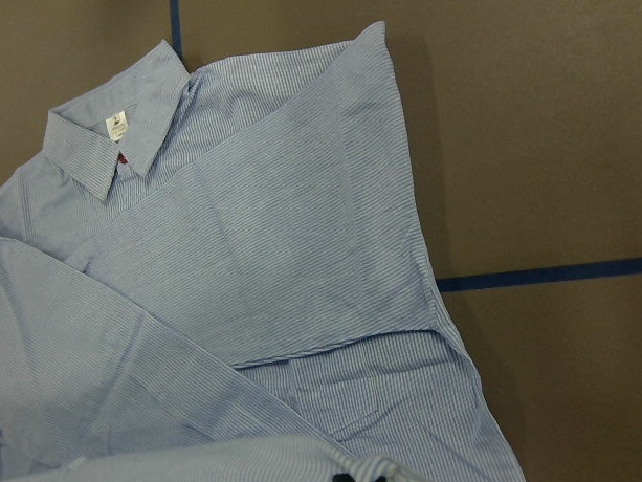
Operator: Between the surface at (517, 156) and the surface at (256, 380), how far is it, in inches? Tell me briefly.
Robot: 10.2 in or so.
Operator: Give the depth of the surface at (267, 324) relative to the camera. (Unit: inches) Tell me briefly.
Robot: 15.3 in or so.
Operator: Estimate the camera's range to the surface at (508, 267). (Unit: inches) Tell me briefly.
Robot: That's 12.9 in.
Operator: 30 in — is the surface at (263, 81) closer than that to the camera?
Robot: yes
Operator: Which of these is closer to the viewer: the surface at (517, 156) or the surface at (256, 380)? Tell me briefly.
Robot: It's the surface at (517, 156).
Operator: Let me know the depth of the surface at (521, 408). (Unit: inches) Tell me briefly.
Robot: The camera is 12.6 in from the surface at (521, 408).
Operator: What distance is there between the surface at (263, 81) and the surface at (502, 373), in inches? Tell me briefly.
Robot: Estimated: 11.5 in.
